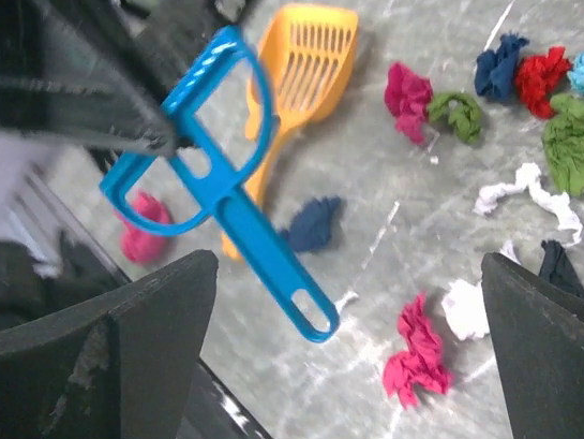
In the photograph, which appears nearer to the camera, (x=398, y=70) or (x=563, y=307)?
(x=563, y=307)

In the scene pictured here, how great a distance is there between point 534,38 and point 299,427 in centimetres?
34.8

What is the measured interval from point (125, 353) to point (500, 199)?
27.9cm

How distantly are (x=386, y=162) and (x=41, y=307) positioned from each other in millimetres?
333

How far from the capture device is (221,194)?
0.21 meters

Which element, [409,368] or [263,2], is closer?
[409,368]

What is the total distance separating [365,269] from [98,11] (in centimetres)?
24.4

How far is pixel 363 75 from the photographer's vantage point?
408mm

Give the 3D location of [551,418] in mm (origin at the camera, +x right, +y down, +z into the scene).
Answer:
(52, 40, 87)

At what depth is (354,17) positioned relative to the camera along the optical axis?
0.39 metres

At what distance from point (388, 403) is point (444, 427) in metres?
0.04

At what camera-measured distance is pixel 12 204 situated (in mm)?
735

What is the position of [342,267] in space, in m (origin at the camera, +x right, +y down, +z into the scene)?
(0.042, 0.039, 0.377)

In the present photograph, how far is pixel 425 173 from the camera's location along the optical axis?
35.0 cm

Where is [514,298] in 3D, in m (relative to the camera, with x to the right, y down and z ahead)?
(0.056, 0.020, 0.110)

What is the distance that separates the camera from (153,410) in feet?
0.38

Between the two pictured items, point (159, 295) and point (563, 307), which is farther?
point (159, 295)

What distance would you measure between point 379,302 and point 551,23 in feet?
0.81

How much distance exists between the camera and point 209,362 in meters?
0.44

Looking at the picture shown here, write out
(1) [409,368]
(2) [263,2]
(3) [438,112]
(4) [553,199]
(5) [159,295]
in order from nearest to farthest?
(5) [159,295]
(4) [553,199]
(1) [409,368]
(3) [438,112]
(2) [263,2]

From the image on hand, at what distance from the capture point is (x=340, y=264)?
1.246ft

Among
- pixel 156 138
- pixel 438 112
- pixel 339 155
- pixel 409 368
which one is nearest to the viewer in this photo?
pixel 156 138

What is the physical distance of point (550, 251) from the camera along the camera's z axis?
0.881 feet
